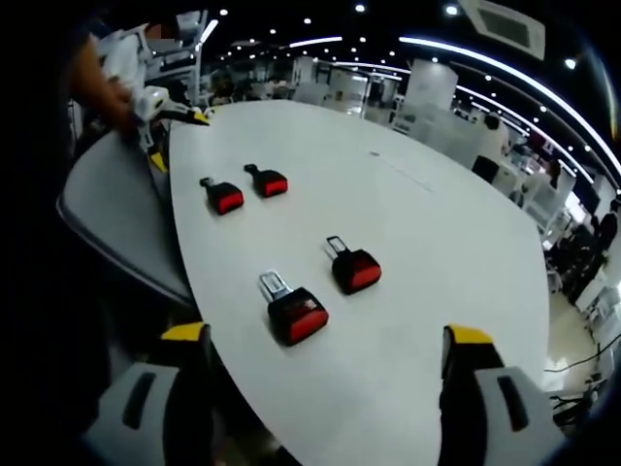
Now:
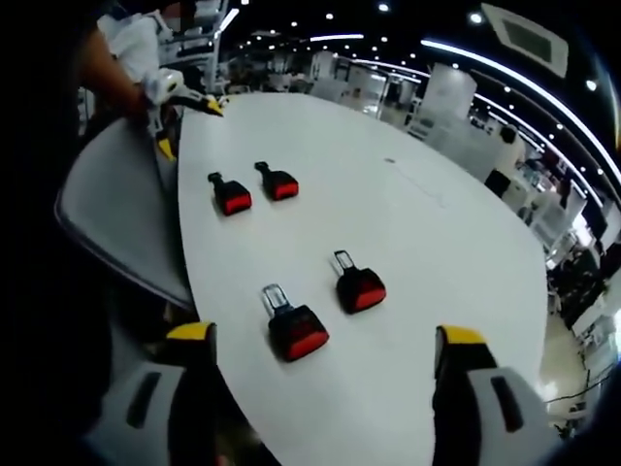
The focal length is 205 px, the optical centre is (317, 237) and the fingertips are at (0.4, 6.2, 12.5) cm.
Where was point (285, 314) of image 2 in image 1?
[283, 297]
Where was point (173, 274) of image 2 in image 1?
[172, 272]
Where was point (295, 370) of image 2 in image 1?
[297, 352]
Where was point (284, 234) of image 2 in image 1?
[277, 226]
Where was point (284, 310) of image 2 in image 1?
[282, 294]
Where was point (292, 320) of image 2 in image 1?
[290, 303]
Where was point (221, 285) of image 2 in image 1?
[219, 278]
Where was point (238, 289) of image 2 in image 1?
[236, 280]
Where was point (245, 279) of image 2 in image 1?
[241, 270]
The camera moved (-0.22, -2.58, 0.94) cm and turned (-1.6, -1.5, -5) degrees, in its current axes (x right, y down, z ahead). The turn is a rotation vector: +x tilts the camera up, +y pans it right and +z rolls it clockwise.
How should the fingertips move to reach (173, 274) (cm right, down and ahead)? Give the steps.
Match in image 1: (172, 272)
Lens distortion: too large to triangulate
Depth by eye ≈ 20.9 cm
Right of the camera ≈ -18.1 cm
Down from the camera ≈ 4.6 cm
From the fingertips = (right, down, depth) − fingertips = (-18.1, 4.6, 20.9) − (0.4, 6.2, 12.5) = (-18.5, -1.6, 8.4) cm
Between the fingers? no
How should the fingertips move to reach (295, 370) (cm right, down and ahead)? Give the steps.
Match in image 1: (297, 352)
Lens distortion: too large to triangulate
Depth by eye ≈ 17.6 cm
Right of the camera ≈ -2.2 cm
Down from the camera ≈ 13.5 cm
From the fingertips = (right, down, depth) − fingertips = (-2.2, 13.5, 17.6) − (0.4, 6.2, 12.5) = (-2.6, 7.3, 5.1) cm
Between the fingers? no
